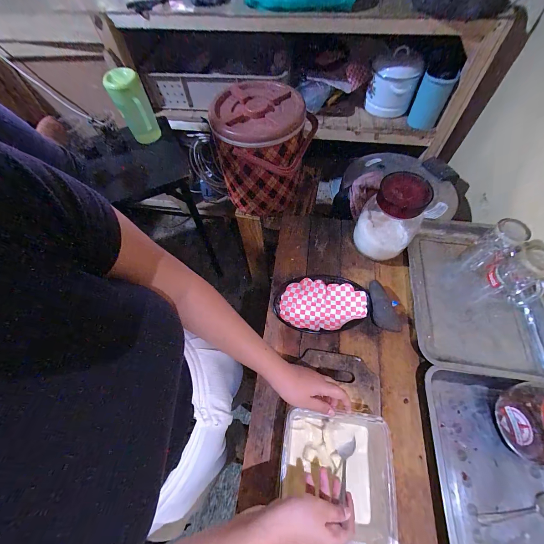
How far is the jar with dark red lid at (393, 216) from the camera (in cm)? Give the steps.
Edges: (414, 173), (369, 258)
True size ≈ 21.7 cm
Size in the image = √((414 − 369)² + (258 − 173)²) = 96 px
Focal length ≈ 260 px
Distance from the camera = focal length × true size / size in the image = 260 × 21.7 / 96 = 58.8 cm
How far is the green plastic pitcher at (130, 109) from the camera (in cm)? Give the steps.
Edges: (113, 68), (156, 141)
True size ≈ 27.3 cm
Size in the image = √((156 − 113)² + (141 − 68)²) = 85 px
Distance from the camera = focal length × true size / size in the image = 260 × 27.3 / 85 = 83.5 cm
